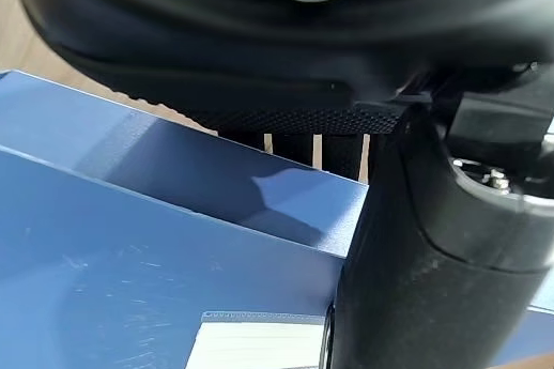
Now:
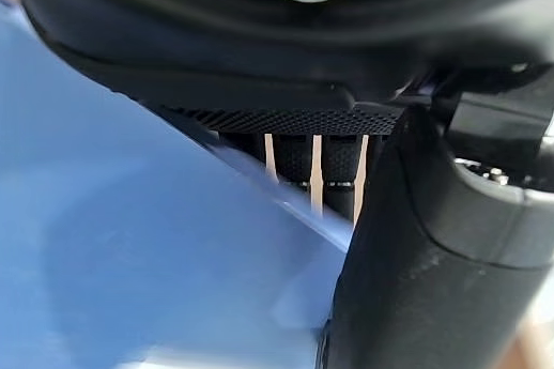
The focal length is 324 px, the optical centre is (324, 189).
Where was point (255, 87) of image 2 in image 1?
on the gripper
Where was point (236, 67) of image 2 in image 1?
on the gripper
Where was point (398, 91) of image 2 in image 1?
on the gripper
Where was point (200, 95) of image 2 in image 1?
on the gripper
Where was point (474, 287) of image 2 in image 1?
on the gripper
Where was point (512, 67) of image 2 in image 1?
on the gripper
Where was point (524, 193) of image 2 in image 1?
on the gripper
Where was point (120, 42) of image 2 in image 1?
on the gripper
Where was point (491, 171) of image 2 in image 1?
on the gripper
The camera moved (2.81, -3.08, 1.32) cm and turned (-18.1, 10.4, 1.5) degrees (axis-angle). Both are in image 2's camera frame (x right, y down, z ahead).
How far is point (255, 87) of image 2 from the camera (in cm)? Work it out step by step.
Match in image 1: it moves with the camera, so can't triangulate
Depth ≈ 6.1 cm
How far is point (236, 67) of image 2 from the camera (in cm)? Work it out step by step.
Match in image 1: it moves with the camera, so can't triangulate
Depth ≈ 5.7 cm
